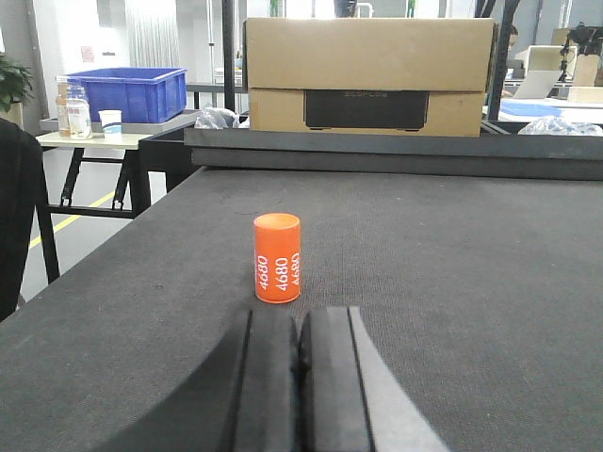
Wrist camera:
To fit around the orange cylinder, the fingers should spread 43 millimetres.
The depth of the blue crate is 1578 millimetres.
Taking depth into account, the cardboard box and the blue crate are 969 millimetres apart.
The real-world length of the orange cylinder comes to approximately 89 millimetres.
